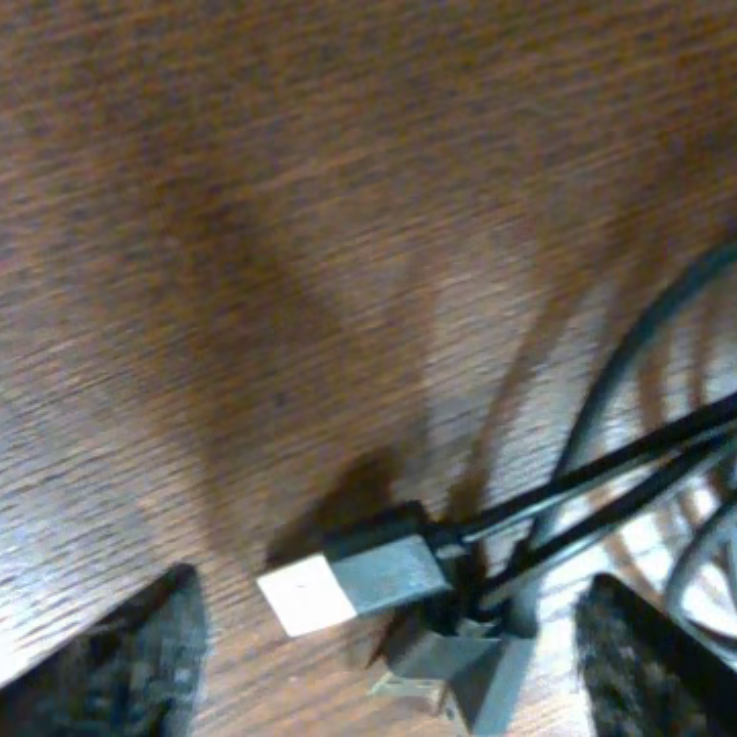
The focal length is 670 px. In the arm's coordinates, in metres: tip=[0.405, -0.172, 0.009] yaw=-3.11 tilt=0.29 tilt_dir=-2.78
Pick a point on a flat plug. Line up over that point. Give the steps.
Flat plug: pixel (344, 586)
Going straight down, the gripper lands at: (387, 570)
Error right in the picture ≈ -0.006 m
Error up in the picture ≈ -0.004 m
Picture right, in the arm's axes = (cos(yaw), sin(yaw)) = (cos(-3.11), sin(-3.11)) = (-1.000, -0.032)
Picture up, in the arm's axes = (-sin(yaw), cos(yaw)) = (0.032, -1.000)
Move = error right * picture right + error up * picture up = -0.006 * (-1.000, -0.032) + (-0.004) * (0.032, -1.000) = (0.006, 0.004) m
New position = tip + move = (0.405, -0.172) + (0.006, 0.004) = (0.411, -0.168) m
Length of the move = sqrt(0.006^2 + 0.004^2) = 0.007 m
Lined up to begin with (within 0.02 m)? 0.007 < 0.02, so yes
